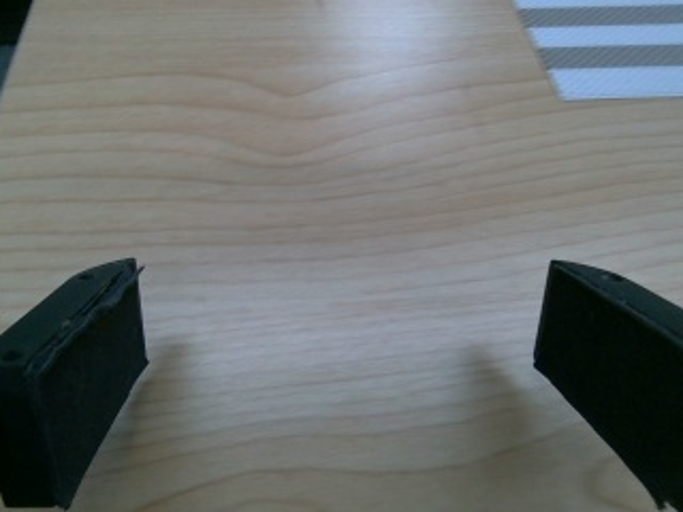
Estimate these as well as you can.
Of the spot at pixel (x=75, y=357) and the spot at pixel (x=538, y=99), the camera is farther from the spot at pixel (x=538, y=99).
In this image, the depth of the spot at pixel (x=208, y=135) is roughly 141 mm.
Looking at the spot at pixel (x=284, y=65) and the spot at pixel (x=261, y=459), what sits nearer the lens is the spot at pixel (x=261, y=459).
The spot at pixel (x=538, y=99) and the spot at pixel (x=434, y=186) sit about 53 mm from each other.
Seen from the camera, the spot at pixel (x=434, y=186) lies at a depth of 139 mm.
